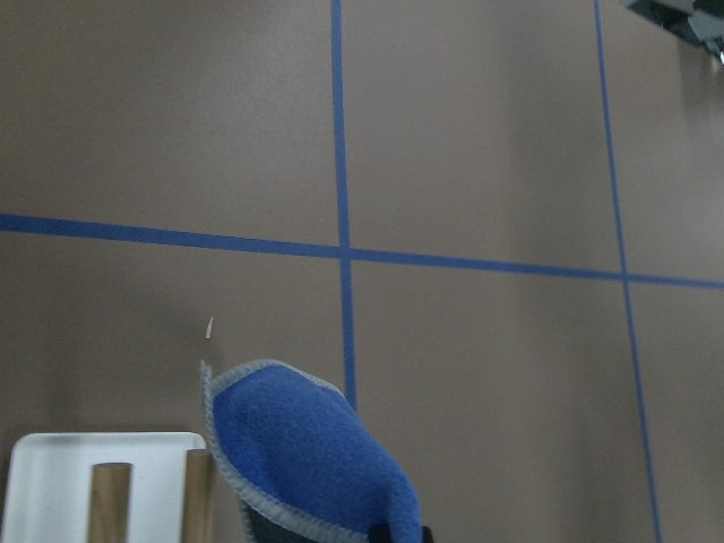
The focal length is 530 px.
### Estimate the distance that separates the point at (328, 109) and the point at (32, 492). In cm, please. Return JSON.
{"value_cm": 33.1}

### The point at (643, 485) is how far from the camera in cm? Return JSON.
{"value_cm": 53.1}

### Which lies at the greater depth: the point at (87, 200) or the point at (328, 109)? Return JSON.
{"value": "point at (328, 109)"}

### How far is the point at (32, 492) from where the picture was taken in cm? Return JSON.
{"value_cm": 28.9}

### At what distance from the camera does the point at (207, 463) appear in cm? Return JSON.
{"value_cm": 28.6}

